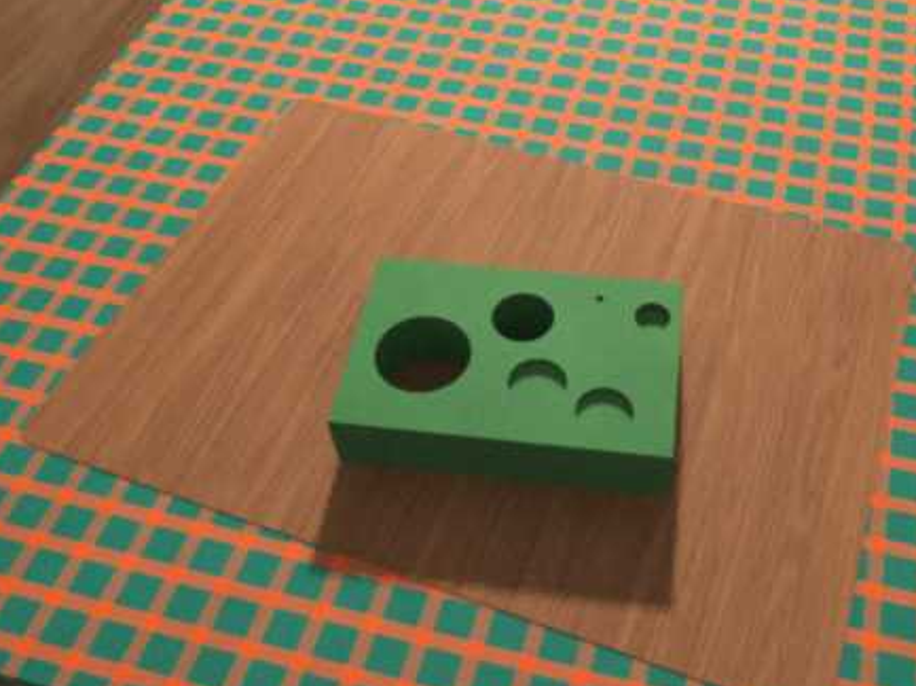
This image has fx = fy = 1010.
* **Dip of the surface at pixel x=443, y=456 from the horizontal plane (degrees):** 90
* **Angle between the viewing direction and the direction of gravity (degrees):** 39
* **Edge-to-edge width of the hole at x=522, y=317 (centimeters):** 3
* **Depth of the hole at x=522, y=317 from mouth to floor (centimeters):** 3
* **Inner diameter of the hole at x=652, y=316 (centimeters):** 2
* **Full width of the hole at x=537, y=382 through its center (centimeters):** 3
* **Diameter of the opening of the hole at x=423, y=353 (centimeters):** 5
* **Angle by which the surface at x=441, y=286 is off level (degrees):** 0
